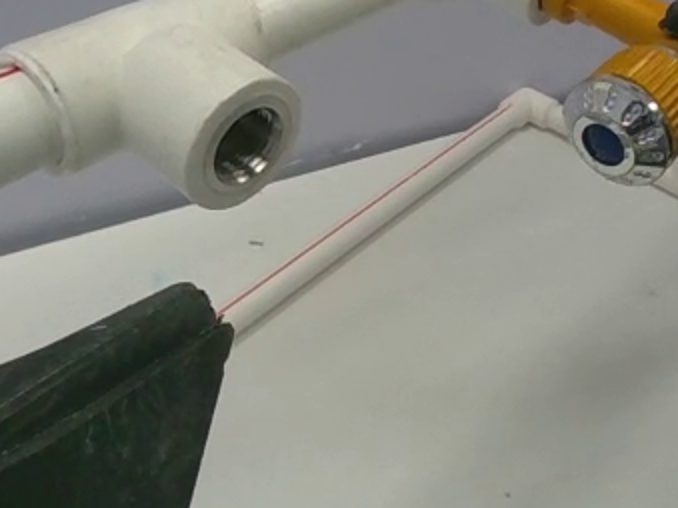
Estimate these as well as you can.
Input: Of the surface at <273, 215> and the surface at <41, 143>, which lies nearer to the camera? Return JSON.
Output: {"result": "surface at <41, 143>"}
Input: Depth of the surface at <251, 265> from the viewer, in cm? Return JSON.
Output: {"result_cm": 72.5}
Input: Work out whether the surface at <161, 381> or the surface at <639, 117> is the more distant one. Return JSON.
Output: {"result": "surface at <639, 117>"}
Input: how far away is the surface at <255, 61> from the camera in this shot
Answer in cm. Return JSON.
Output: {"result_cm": 23.1}
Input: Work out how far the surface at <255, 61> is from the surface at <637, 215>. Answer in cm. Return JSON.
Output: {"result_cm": 62.9}
